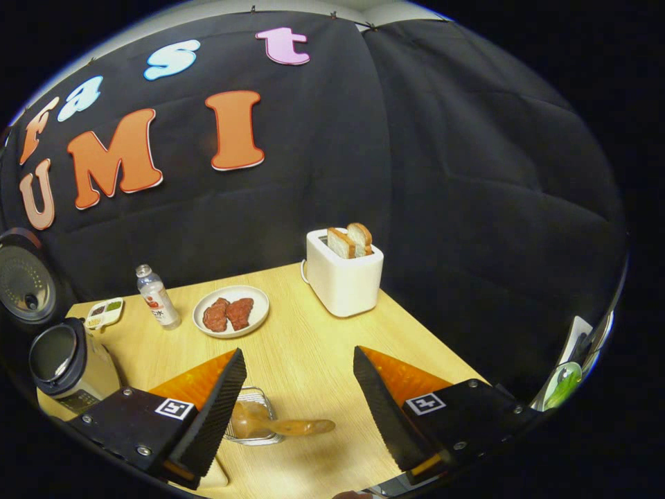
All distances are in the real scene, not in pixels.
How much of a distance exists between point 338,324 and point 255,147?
0.591 m

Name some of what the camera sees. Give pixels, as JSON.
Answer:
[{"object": "wooden spoon", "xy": [254, 416]}]

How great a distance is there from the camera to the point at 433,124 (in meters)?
0.567

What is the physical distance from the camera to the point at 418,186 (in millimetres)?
707

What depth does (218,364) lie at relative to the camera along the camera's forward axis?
0.104 metres

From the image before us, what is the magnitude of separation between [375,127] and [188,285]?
91.5 cm

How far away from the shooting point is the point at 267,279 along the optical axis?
0.660 metres

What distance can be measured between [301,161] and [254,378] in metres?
0.669

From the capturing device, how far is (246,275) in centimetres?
68.4

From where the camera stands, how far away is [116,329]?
37.1 centimetres

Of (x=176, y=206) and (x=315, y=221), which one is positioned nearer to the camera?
(x=176, y=206)

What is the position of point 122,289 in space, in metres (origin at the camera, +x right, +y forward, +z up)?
(-0.768, 0.535, -0.168)

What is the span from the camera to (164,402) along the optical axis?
50mm

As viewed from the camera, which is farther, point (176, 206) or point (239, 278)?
point (239, 278)

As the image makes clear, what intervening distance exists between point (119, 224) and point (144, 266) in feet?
0.986

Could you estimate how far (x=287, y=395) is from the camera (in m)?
0.296

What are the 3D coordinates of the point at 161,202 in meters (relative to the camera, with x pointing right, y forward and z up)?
(-0.505, 0.506, 0.170)

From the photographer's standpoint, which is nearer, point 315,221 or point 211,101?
point 211,101
